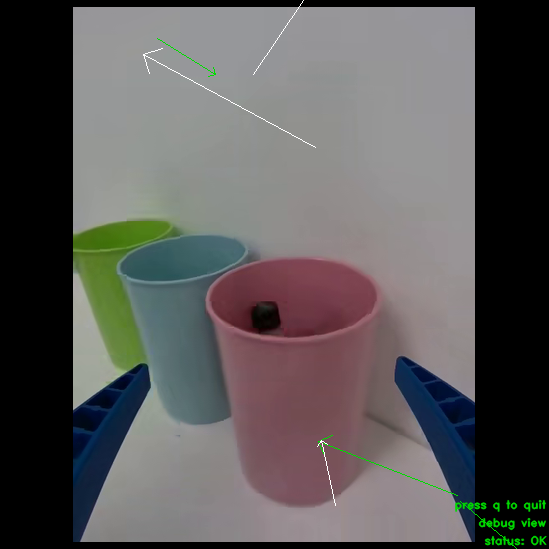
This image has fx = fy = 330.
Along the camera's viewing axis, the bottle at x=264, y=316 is 39.8 centimetres out.
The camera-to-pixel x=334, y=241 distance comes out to 38.3 centimetres.
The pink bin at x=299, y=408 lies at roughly 28.5 centimetres from the camera.
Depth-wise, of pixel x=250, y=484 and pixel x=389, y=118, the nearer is pixel x=389, y=118.
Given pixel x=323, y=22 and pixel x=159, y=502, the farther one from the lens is pixel x=159, y=502.
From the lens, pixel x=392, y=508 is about 33.7 centimetres away.
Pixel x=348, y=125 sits 32.9 centimetres from the camera.
